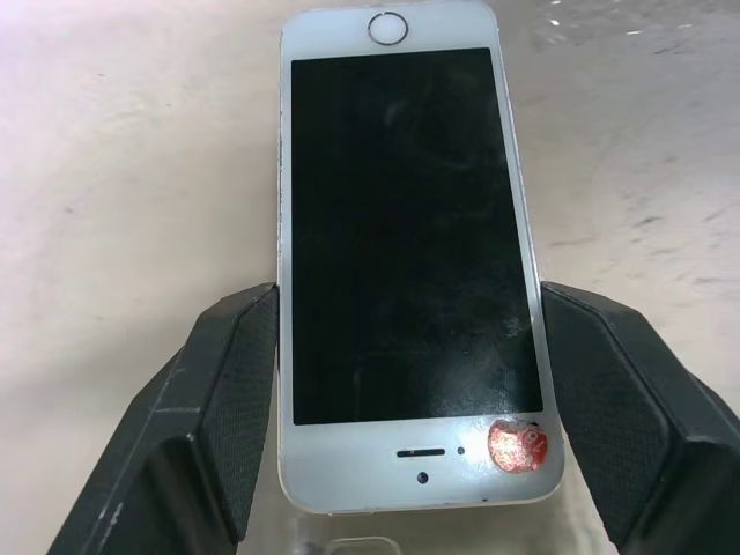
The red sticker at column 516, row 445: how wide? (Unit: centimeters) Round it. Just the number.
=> 1
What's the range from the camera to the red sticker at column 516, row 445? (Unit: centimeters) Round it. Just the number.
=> 9
